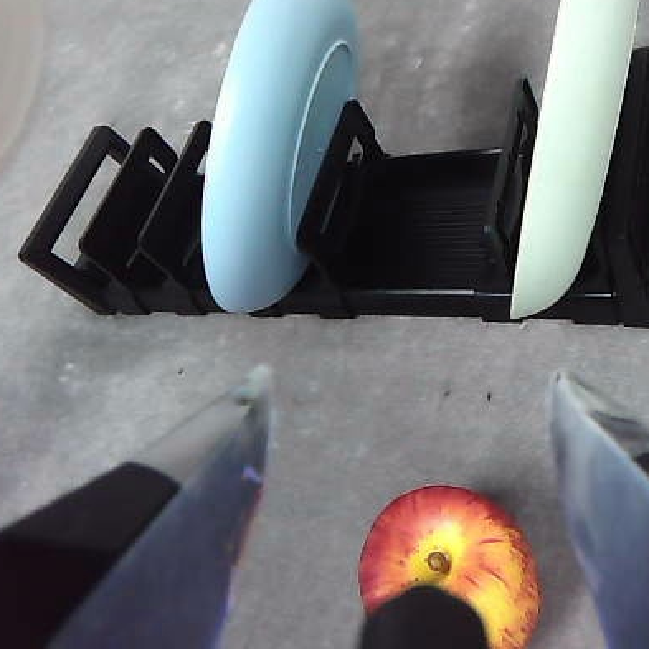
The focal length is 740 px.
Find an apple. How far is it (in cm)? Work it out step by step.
Location: (441, 537)
Edges: (368, 536), (537, 586)
Size in pixels = sqrt((537 - 368)^2 + (586 - 536)^2) = 176 px
Physical size: about 7.0 cm
Depth = focal length * physical size / size in pixels = 740 * 7.0 / 176 = 29.4 cm
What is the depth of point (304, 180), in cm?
39.2
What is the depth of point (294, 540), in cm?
38.9
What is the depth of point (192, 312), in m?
0.516
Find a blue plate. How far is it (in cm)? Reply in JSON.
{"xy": [291, 71], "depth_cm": 33.7}
